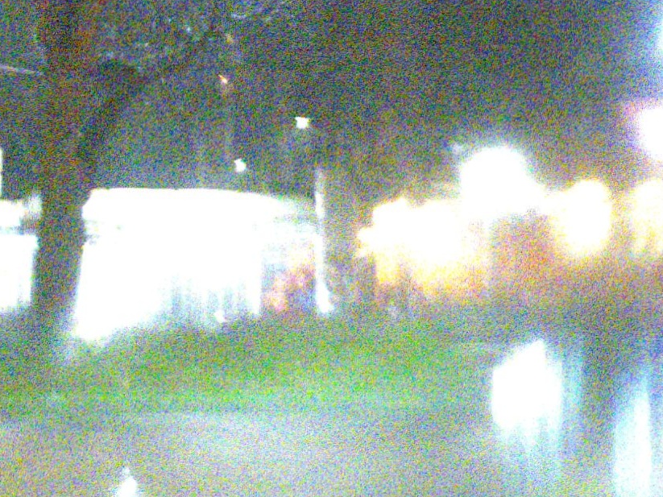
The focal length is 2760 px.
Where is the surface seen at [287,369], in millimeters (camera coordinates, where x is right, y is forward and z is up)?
(-505, 32081, -1397)

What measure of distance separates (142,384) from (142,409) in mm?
406

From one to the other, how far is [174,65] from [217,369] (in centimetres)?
597

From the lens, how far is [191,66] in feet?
126

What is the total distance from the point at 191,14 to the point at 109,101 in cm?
788

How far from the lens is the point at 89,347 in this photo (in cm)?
3202

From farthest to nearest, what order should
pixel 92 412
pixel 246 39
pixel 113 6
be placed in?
pixel 246 39
pixel 113 6
pixel 92 412

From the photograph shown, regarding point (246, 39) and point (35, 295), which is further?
point (246, 39)

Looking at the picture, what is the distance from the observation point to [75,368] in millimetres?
31937

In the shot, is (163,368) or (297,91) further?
(297,91)

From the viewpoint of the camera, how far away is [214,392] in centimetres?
3155

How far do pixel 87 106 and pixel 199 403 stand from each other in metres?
3.66

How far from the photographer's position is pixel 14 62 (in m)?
31.9

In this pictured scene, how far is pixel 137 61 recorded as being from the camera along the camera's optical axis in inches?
1434

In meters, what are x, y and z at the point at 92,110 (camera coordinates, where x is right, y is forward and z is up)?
(-2.76, 31.92, 1.58)

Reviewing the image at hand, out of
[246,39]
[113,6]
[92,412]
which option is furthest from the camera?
[246,39]

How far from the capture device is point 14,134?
31893 mm

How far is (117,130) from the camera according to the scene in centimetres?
3495

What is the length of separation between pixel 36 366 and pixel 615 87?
1078cm

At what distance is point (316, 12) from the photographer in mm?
35140

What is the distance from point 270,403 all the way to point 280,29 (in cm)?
627

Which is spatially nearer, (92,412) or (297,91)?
(92,412)

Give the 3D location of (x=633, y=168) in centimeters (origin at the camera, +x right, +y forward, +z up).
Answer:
(253, 2317, 66)
